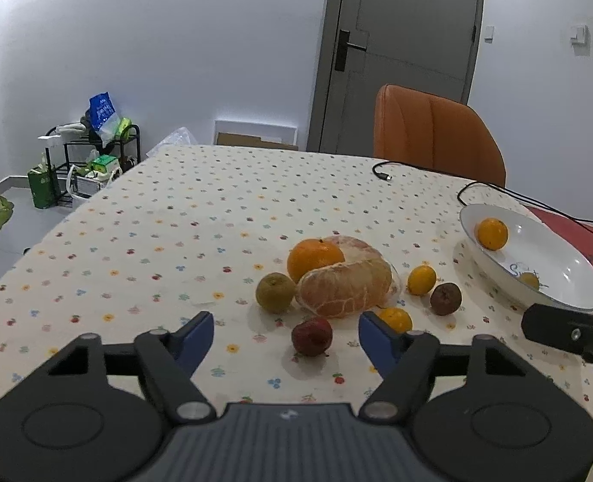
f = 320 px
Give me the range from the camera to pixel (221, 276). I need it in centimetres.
24.6
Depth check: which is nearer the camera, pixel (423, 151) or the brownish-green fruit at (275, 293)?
brownish-green fruit at (275, 293)
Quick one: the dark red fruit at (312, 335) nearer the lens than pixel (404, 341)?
no
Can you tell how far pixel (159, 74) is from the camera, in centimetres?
150.9
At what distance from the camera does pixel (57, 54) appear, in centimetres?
134.7
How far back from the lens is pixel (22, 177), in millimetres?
1764
